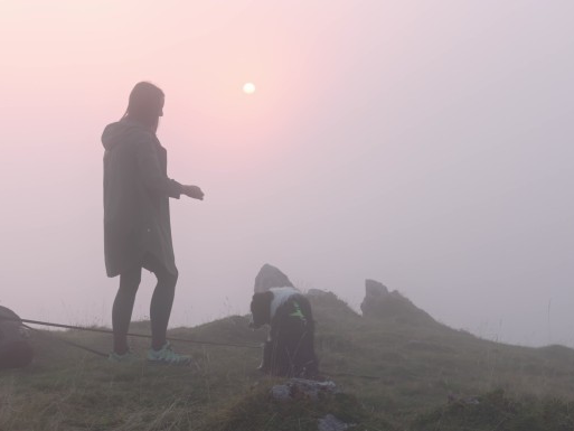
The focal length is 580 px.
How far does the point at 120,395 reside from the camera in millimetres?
4234

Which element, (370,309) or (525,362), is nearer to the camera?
(525,362)

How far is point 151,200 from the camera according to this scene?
18.3ft

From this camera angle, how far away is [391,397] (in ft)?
16.6

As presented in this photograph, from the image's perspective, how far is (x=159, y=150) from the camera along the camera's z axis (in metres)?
5.77

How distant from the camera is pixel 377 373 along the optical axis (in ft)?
22.1

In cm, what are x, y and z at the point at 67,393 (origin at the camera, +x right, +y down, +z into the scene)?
(-159, 129, 417)

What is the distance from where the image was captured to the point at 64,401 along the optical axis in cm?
393

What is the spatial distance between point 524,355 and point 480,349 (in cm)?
76

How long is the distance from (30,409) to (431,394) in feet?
11.9

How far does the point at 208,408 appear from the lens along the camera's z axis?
3818mm

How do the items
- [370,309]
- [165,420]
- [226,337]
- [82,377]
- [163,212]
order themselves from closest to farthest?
[165,420], [82,377], [163,212], [226,337], [370,309]

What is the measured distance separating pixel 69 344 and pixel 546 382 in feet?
18.6

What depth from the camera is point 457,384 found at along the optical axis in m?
6.08

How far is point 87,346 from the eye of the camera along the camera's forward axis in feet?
23.7

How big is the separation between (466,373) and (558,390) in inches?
41.8

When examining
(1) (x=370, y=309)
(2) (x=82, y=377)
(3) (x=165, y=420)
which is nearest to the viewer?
(3) (x=165, y=420)

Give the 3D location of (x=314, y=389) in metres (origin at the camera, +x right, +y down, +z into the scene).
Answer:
(0.17, 1.09, 3.61)

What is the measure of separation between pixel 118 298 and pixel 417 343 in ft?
18.5

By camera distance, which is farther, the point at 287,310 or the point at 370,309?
the point at 370,309

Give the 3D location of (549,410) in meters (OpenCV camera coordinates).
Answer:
(1.57, 1.17, 3.45)

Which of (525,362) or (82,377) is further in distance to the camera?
(525,362)

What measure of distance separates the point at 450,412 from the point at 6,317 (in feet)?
15.0
